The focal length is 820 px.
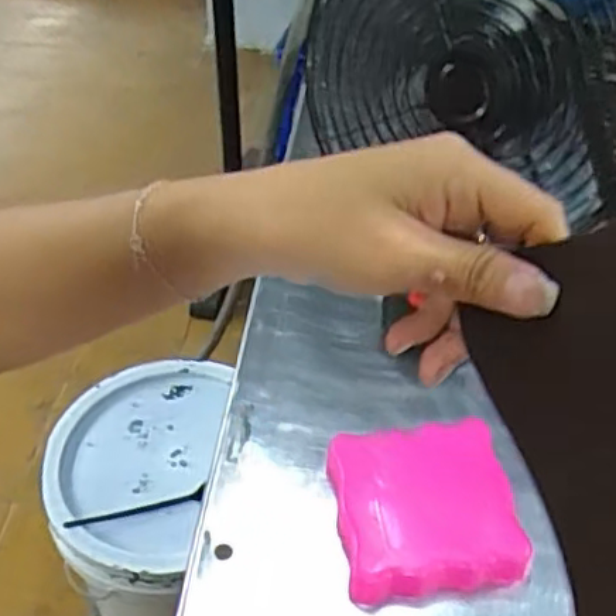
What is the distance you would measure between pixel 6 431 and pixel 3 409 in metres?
0.05

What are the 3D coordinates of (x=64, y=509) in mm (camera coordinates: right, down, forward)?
(-275, 228, 938)

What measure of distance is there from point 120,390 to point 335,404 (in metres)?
0.57

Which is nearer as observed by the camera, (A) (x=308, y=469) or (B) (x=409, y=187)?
(B) (x=409, y=187)

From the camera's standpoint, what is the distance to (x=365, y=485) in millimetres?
494

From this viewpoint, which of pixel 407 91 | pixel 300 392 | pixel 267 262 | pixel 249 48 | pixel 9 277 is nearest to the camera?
pixel 267 262

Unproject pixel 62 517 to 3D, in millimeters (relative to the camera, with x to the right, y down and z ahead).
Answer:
(-276, 237, 935)

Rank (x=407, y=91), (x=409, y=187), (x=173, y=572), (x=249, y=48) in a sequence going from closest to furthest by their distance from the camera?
(x=409, y=187), (x=407, y=91), (x=173, y=572), (x=249, y=48)

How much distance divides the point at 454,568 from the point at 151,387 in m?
0.67

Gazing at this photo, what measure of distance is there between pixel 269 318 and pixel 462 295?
13.55 inches

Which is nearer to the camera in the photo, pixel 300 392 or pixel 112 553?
pixel 300 392

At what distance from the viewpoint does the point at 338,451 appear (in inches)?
20.21

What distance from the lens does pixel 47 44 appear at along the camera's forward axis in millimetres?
2493

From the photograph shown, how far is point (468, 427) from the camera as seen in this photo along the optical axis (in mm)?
511

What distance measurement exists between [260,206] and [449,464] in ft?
0.88

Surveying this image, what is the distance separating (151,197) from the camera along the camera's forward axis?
322 millimetres

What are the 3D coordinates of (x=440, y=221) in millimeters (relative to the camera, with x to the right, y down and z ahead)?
(45, -30, 278)

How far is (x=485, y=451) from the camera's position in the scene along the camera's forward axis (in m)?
0.50

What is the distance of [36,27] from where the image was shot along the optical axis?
2.54 meters

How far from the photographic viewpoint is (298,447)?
0.53m

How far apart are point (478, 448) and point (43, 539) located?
0.98 meters

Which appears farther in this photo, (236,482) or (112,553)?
(112,553)

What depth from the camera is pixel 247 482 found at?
510 millimetres
